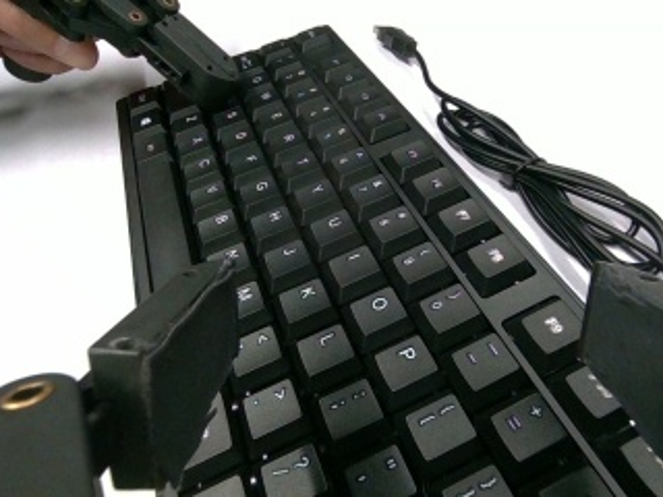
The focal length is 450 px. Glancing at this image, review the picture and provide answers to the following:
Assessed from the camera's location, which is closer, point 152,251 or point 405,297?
point 405,297

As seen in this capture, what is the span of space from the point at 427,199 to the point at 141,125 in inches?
6.01

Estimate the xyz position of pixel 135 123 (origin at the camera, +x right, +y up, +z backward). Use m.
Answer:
(-0.098, 0.063, -0.233)

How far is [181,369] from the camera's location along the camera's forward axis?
0.221ft

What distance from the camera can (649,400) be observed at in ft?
0.228

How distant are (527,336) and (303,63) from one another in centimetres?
18.9

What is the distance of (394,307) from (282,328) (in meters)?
0.036

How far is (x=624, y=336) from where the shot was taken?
0.075m

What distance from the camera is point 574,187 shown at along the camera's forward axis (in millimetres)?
166

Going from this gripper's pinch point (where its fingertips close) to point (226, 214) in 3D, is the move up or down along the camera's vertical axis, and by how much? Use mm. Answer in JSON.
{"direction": "up", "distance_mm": 20}

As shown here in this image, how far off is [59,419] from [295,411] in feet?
0.244

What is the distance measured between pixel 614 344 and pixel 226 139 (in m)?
0.176

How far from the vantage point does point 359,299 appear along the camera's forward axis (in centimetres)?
13.9

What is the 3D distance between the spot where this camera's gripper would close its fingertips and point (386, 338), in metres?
0.029

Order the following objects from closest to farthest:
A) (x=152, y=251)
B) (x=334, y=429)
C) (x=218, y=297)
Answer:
(x=218, y=297), (x=334, y=429), (x=152, y=251)

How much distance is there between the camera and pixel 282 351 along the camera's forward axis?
0.137 metres

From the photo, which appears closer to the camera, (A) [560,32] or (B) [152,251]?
(B) [152,251]

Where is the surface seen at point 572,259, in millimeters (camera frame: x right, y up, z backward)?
(88, -4, -157)

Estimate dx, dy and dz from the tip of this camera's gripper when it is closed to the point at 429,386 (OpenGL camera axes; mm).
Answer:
(10, -31, -9)

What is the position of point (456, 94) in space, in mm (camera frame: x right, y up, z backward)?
(67, 82, -235)

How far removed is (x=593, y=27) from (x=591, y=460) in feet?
0.834

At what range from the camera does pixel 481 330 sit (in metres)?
0.128

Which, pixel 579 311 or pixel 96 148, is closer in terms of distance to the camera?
pixel 579 311

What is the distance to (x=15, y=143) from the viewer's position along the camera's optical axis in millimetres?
271

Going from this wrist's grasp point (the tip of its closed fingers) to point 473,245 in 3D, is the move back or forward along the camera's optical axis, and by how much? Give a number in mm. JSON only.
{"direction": "forward", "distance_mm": 36}

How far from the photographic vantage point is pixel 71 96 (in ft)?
0.972

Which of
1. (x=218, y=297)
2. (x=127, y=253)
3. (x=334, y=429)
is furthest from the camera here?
(x=127, y=253)
